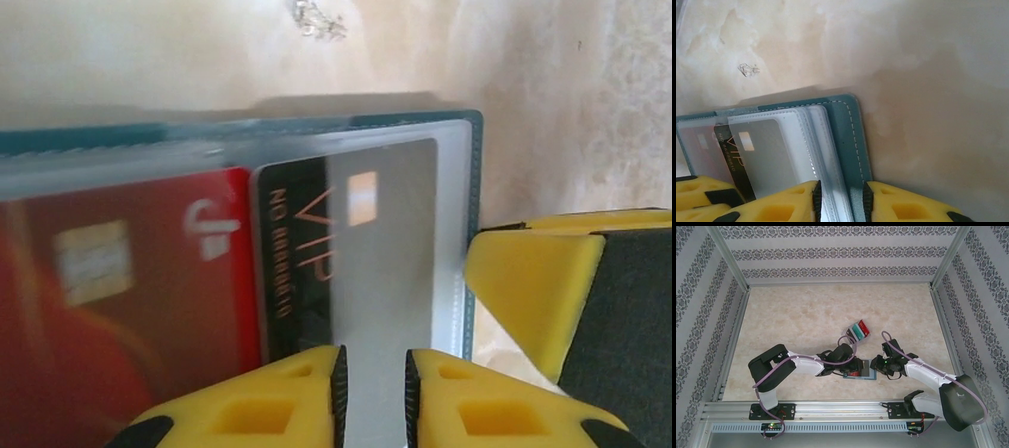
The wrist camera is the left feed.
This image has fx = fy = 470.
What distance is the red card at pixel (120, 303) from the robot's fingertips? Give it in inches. The red card at pixel (120, 303) is 1.9 inches away.
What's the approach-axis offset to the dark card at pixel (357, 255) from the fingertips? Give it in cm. About 3.1 centimetres, forward only.
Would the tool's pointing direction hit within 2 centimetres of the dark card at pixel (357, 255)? Yes.
